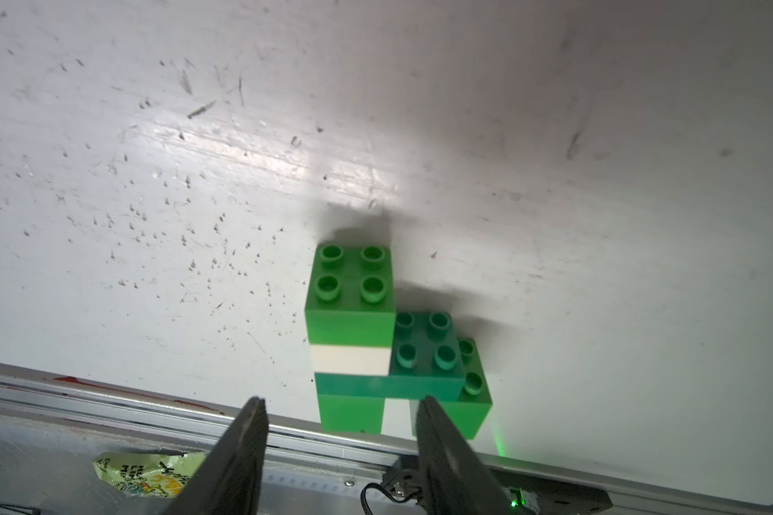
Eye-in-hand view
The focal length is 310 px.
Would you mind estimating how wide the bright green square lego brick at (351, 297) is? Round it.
0.03 m

